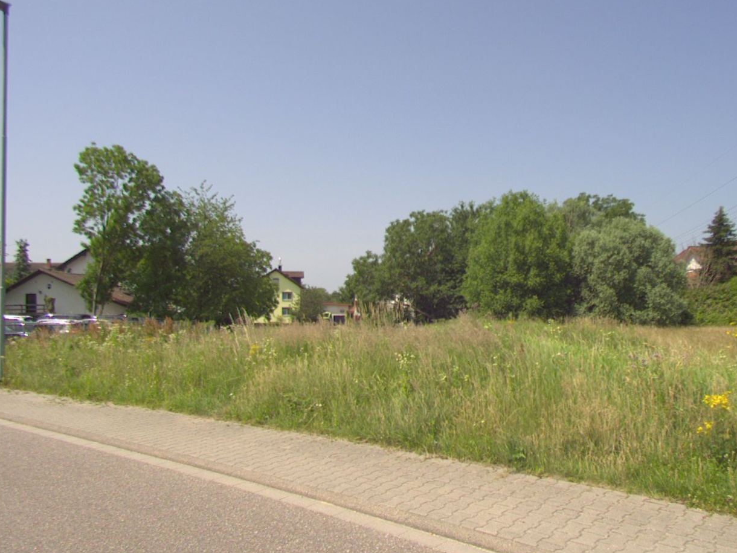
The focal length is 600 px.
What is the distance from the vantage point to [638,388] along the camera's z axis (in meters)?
5.55

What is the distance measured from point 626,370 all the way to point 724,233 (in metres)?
61.6

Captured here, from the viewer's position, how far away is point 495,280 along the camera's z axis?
4393cm

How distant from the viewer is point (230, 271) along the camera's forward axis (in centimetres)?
5631

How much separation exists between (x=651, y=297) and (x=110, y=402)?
40.5m

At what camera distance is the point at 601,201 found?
57.7 meters

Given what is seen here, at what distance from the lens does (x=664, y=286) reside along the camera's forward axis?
42.3 meters

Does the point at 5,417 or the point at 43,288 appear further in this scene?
the point at 43,288

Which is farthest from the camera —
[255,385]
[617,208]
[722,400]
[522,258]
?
[617,208]

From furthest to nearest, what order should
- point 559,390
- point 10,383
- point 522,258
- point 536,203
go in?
1. point 536,203
2. point 522,258
3. point 10,383
4. point 559,390

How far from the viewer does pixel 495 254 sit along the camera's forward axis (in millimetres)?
45853

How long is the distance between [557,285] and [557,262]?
190 centimetres

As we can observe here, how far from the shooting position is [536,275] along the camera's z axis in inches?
1694

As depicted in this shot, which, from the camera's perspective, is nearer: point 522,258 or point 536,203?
point 522,258

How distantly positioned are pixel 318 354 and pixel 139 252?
178 feet

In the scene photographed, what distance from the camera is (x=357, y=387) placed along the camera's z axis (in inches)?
285

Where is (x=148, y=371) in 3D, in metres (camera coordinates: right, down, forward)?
(-3.65, 1.55, 10.30)

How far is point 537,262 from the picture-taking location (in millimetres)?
43081

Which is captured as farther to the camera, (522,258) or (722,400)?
(522,258)

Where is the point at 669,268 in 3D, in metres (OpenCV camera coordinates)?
(22.06, -0.61, 42.87)

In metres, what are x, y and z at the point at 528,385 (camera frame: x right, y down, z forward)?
(1.68, 1.11, 6.19)

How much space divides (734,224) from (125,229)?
57.6 metres

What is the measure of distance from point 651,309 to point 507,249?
11378mm
